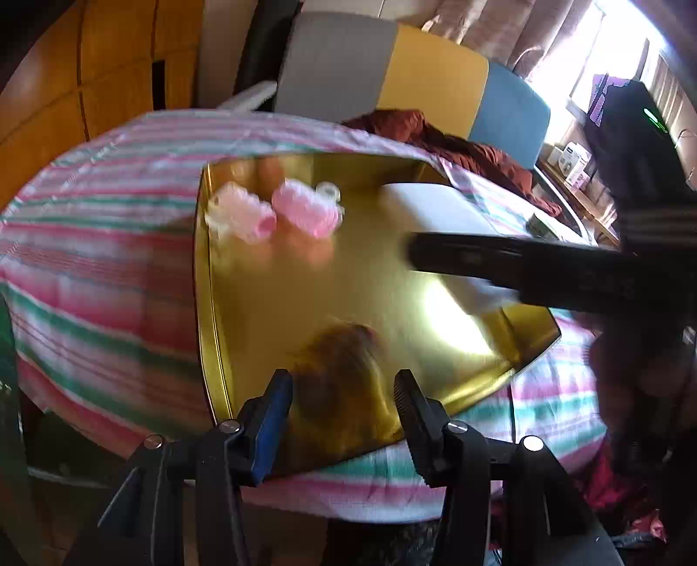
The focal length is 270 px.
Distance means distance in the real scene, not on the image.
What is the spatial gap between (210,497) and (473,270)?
11.5 centimetres

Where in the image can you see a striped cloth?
(100,261)

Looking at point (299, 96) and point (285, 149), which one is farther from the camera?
point (299, 96)

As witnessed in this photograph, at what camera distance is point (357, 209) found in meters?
0.294

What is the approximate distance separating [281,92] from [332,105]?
0.654 ft

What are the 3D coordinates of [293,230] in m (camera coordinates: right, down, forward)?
(-0.049, -0.073, 0.254)

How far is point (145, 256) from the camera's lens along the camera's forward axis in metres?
0.205

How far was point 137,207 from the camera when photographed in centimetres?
23.8

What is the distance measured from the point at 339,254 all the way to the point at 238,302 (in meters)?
0.104

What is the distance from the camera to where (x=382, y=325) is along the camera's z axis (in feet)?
0.705

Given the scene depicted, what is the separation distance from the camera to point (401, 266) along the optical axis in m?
0.257

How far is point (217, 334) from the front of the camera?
0.180 m

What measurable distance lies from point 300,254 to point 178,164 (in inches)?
10.36

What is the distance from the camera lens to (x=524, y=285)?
2.75 inches

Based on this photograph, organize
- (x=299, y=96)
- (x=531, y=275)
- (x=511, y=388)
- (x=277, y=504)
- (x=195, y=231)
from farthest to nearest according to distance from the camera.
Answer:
(x=299, y=96) > (x=511, y=388) > (x=195, y=231) > (x=277, y=504) > (x=531, y=275)

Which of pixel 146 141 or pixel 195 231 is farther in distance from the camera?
pixel 146 141

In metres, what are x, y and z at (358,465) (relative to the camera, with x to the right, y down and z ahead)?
(0.011, 0.106, 0.154)

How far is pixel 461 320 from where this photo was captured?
0.774 ft
